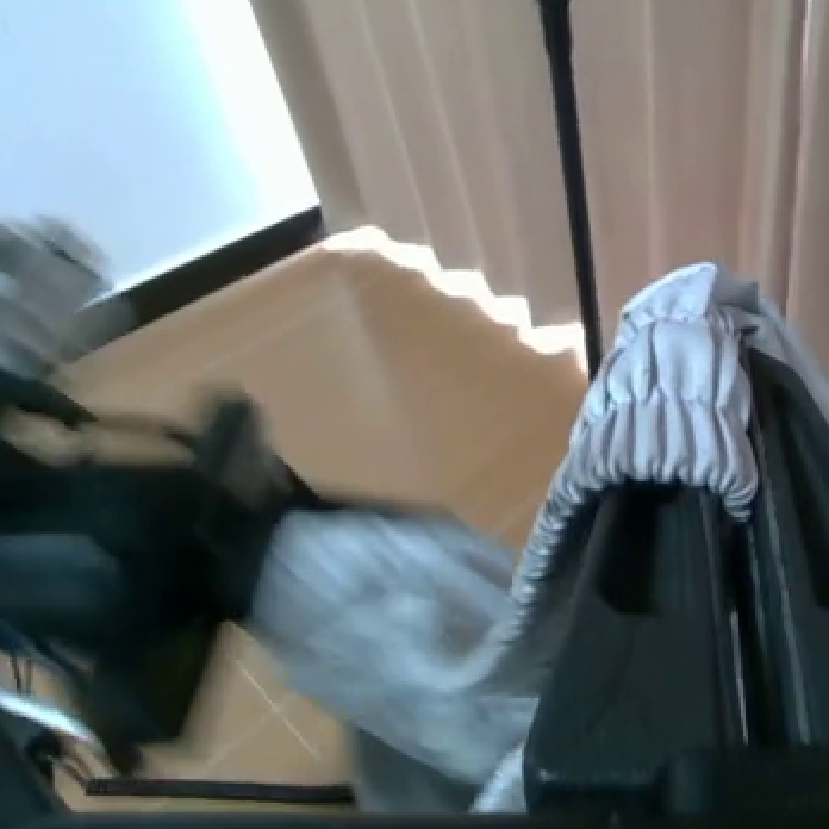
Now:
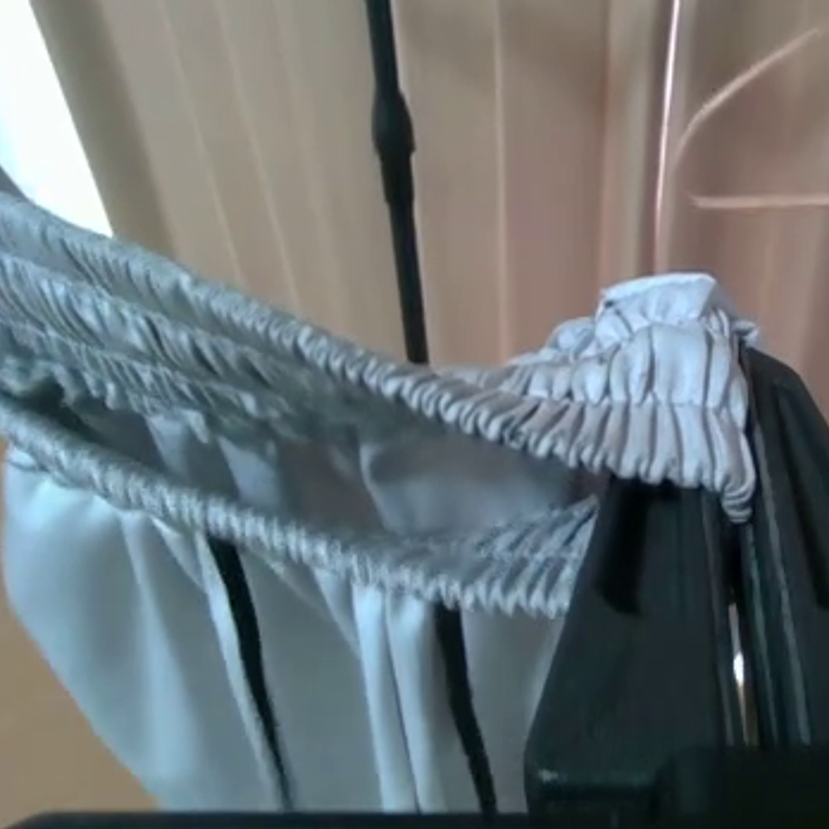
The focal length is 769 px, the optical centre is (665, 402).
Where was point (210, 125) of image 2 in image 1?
[386, 13]
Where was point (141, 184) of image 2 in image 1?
[329, 80]
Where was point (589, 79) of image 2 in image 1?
out of view
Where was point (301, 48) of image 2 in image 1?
out of view
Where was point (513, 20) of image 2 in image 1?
out of view
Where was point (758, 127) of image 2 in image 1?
out of view
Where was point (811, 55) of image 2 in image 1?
out of view
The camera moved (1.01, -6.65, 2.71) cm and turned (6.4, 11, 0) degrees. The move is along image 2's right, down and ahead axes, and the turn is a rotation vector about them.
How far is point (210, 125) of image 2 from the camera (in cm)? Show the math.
In image 1: (386, 13)
Lens distortion: too large to triangulate
Depth ≈ 107.9 cm
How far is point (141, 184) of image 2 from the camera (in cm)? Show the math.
In image 1: (329, 80)
Lens distortion: too large to triangulate
Depth ≈ 122.3 cm
